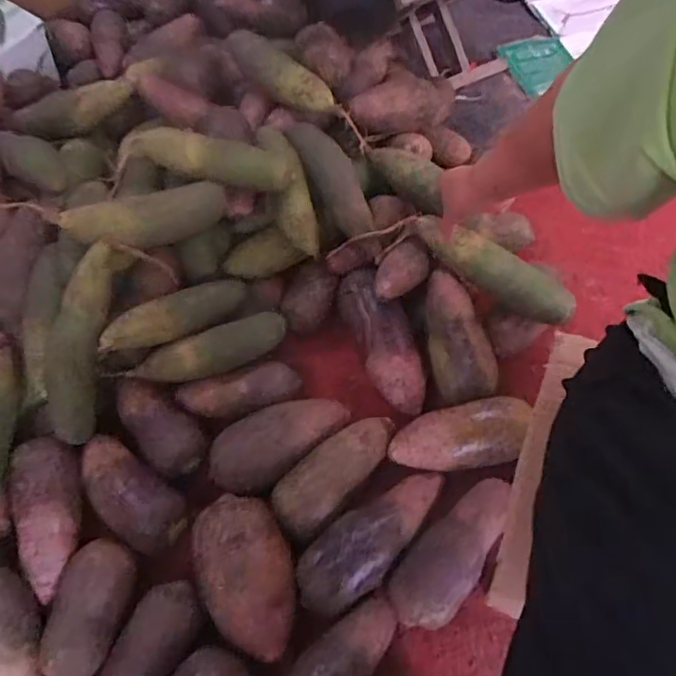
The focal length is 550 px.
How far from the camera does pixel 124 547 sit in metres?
0.566

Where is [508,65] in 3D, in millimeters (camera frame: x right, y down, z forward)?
(340, -543, 1086)

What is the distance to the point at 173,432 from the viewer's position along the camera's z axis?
2.076 feet

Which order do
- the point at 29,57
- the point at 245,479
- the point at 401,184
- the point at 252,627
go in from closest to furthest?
the point at 252,627 < the point at 245,479 < the point at 401,184 < the point at 29,57

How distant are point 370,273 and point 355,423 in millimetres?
197

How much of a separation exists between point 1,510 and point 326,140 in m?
0.609

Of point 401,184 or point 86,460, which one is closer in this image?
point 86,460

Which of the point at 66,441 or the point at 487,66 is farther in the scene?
the point at 487,66

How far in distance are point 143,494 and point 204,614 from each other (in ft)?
0.478

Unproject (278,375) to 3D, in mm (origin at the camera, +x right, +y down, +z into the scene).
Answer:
(-73, 46, 669)

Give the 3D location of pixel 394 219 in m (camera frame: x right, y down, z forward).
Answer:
(0.076, -0.159, 0.736)

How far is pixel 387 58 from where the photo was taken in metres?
1.075

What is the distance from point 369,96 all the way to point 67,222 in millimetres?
459

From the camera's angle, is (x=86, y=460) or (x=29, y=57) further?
(x=29, y=57)

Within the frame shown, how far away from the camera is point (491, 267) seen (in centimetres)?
65.2

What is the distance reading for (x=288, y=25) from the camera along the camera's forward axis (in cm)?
110.6

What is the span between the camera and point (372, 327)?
67.8 centimetres

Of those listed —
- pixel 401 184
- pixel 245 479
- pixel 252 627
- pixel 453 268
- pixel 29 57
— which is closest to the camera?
pixel 252 627

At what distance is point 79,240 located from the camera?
636 millimetres

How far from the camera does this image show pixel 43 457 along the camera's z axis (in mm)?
605

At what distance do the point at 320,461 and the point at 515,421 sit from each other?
0.730 feet

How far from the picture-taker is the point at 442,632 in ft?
1.829

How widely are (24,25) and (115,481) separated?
93.4 centimetres
